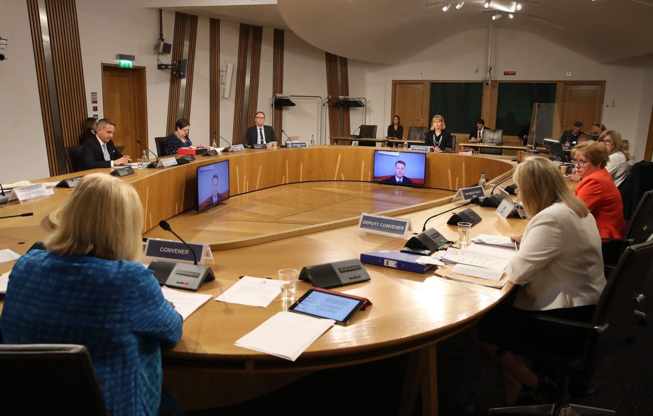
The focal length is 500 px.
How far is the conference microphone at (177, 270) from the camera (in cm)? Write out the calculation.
Edge pixels: (159, 221), (210, 281)
Physical size across the view: about 30.2 cm
Size in pixels = sqrt((210 - 159)^2 + (281 - 221)^2) = 79 px
Depth = focal length * physical size / size in pixels = 500 * 30.2 / 79 = 191.1 cm
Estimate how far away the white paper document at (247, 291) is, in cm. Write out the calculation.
Edge pixels: (214, 299), (280, 282)
Physical size across the view: about 25.0 cm
Size in pixels = sqrt((280 - 214)^2 + (299 - 282)^2) = 68 px
Depth = focal length * physical size / size in pixels = 500 * 25.0 / 68 = 183.8 cm
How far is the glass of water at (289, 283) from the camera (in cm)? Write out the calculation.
Edge pixels: (288, 268), (288, 301)
Physical size across the view: about 11.6 cm
Size in pixels = 301 - 268 = 33 px
Depth = focal length * physical size / size in pixels = 500 * 11.6 / 33 = 175.8 cm
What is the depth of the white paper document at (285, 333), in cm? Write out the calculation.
Edge pixels: (235, 345), (335, 322)
Physical size across the view: about 30.7 cm
Size in pixels = sqrt((335 - 235)^2 + (345 - 322)^2) = 103 px
Depth = focal length * physical size / size in pixels = 500 * 30.7 / 103 = 149.0 cm
